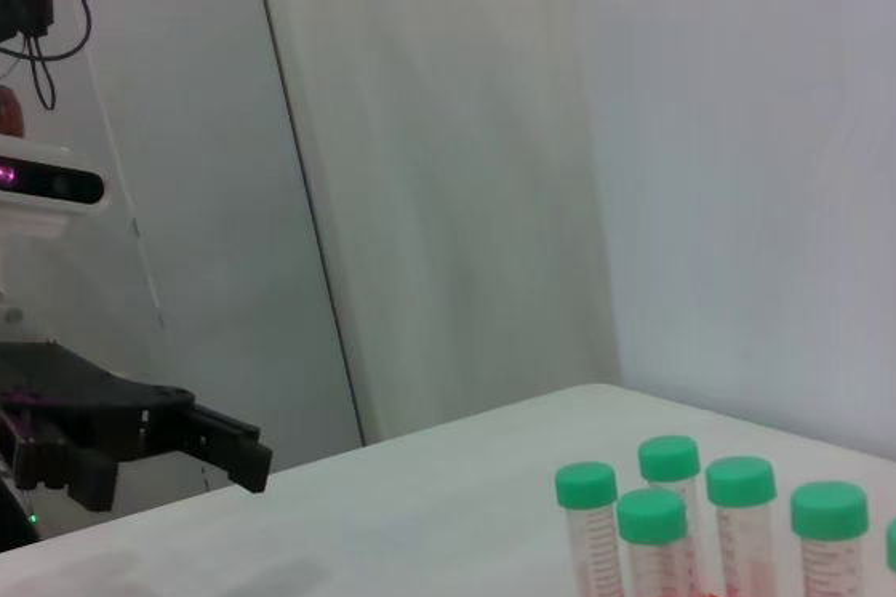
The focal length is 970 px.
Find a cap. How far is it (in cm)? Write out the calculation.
Pixel: (653, 512)
Endpoints: (618, 516), (685, 516)
Size in the image = 685 - 618 = 67 px
Actual size ~ 2.1 cm
Depth = focal length * actual size / size in the image = 970 * 2.1 / 67 = 30.4 cm
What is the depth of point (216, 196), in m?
1.833
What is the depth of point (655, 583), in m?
0.322
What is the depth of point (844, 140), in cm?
60.7
